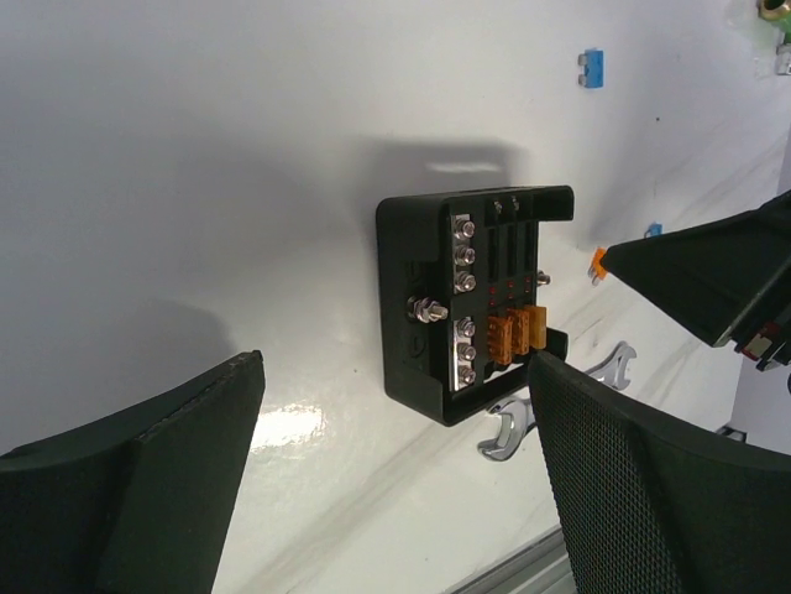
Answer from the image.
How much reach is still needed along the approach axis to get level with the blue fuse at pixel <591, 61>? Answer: Roughly 0.182 meters.
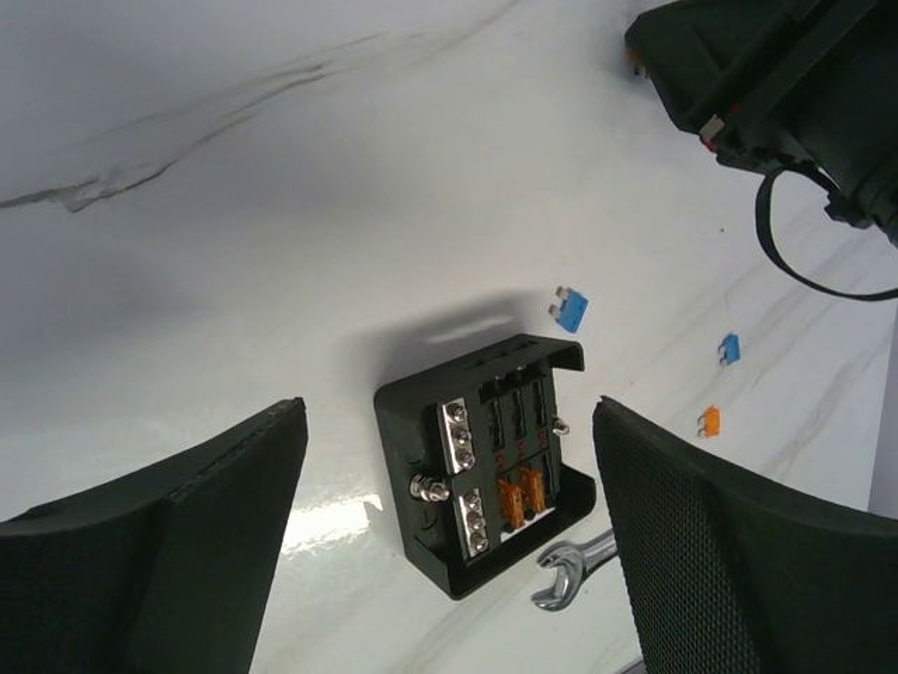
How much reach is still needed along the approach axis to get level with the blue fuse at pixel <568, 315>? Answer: Roughly 0.104 meters.
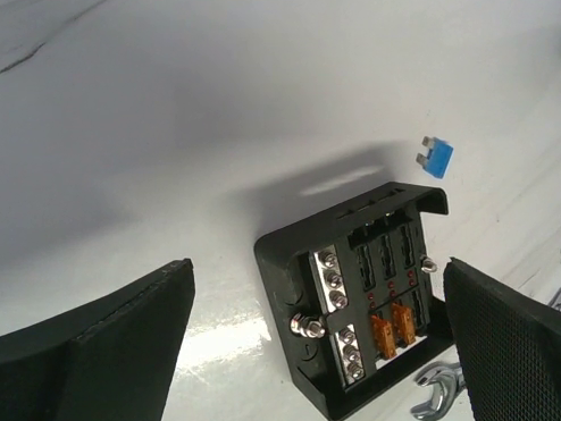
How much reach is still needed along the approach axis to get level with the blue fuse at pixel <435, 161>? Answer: Roughly 0.095 meters.
